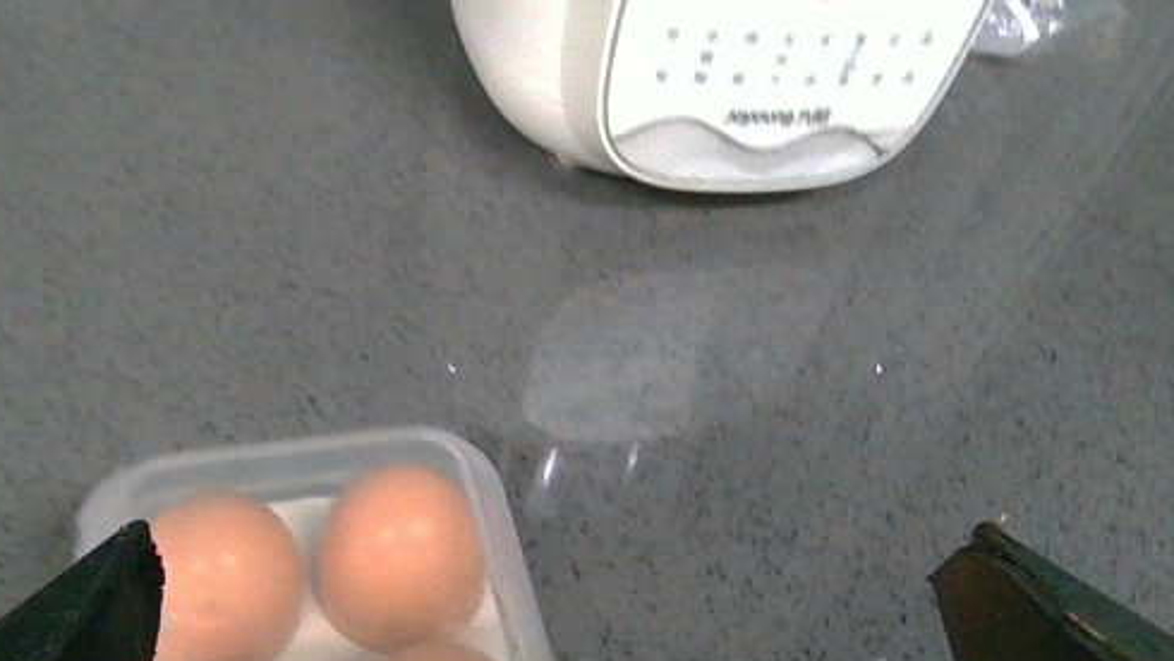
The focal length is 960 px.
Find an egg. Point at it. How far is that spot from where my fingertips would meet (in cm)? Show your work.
Where the fingertips would meet: at (547, 560), depth ≈ 10.2 cm
Egg: at (398, 559), depth ≈ 20.7 cm
Ahead = object depth - fingertip depth = 20.7 - 10.2 = 10.5 cm
Right of the fingertips ≈ -2.3 cm
Down from the fingertips ≈ 2.2 cm
Straight-line distance = √(ahead² + right² + down²) = √(10.5² + (-2.3)² + 2.2²) = 11.0 cm
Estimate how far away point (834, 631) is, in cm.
27.4
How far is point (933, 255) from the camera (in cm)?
41.0
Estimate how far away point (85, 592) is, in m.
0.086
